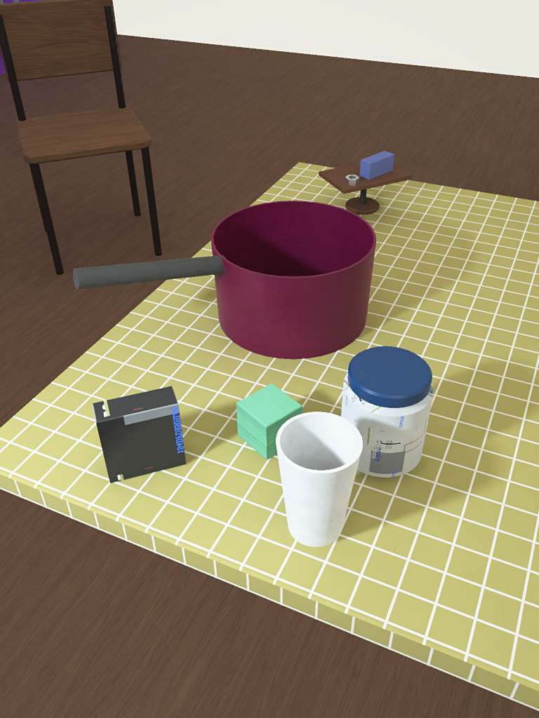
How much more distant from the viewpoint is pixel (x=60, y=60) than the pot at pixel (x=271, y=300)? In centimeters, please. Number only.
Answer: 170.2
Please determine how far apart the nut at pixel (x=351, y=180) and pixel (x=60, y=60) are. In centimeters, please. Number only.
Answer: 185.8
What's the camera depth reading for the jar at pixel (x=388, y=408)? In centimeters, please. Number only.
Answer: 59.8
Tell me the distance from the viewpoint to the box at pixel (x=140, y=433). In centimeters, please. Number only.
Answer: 62.6
